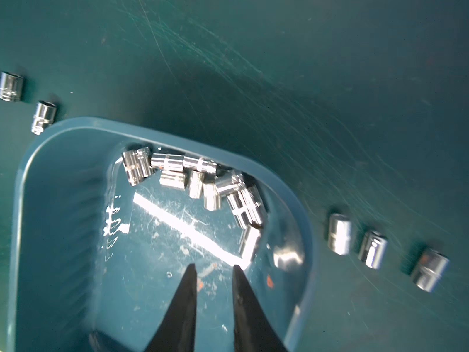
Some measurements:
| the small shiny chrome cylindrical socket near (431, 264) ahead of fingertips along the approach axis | 3 cm |
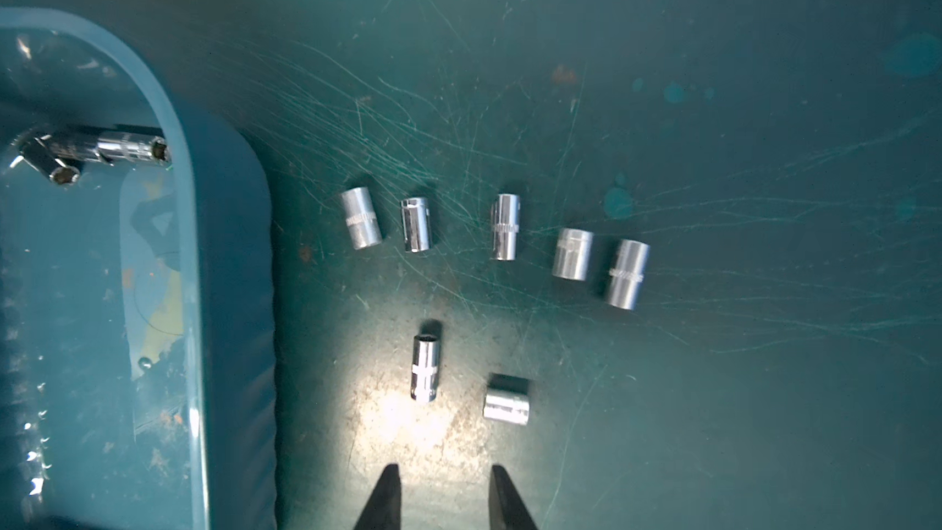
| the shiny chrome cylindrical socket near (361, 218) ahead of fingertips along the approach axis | 9 cm |
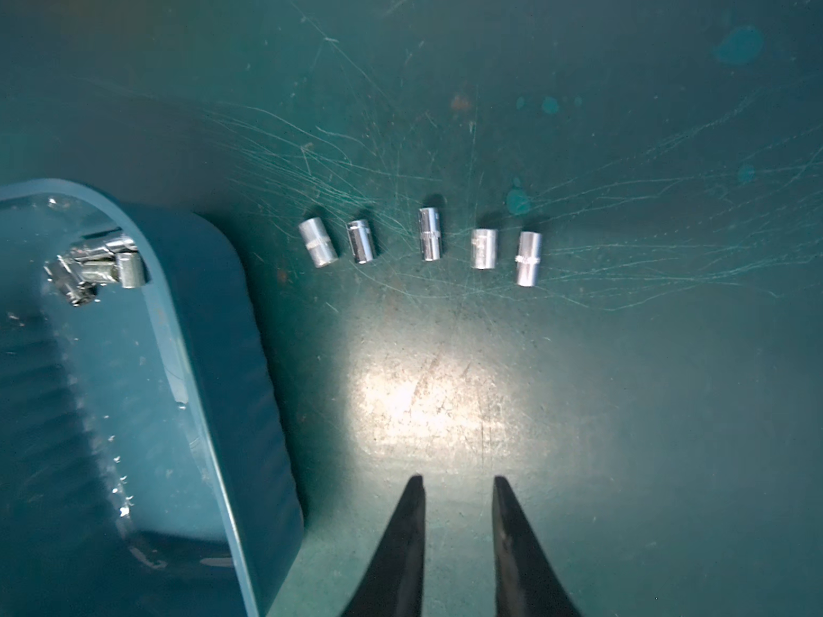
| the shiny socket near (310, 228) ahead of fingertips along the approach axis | 12 cm |
